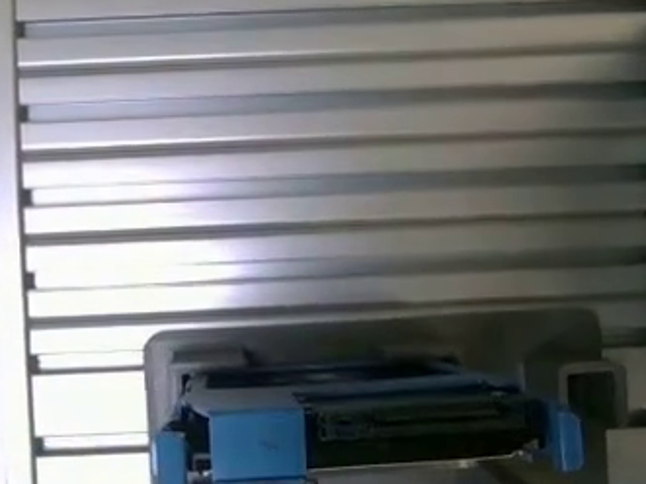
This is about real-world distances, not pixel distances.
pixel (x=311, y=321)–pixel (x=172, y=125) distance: 11.4 centimeters.
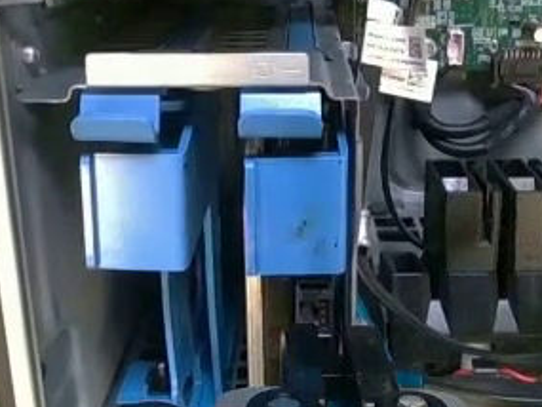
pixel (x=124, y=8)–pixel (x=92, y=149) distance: 6.2 centimeters.
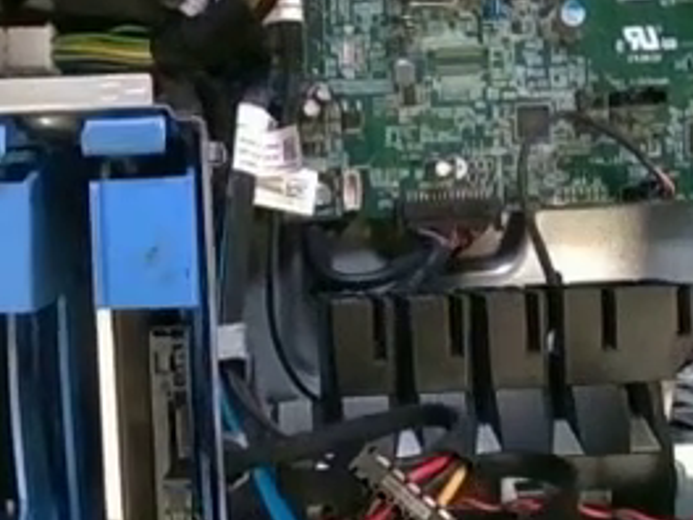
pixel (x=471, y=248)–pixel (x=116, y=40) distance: 14.9 centimeters.
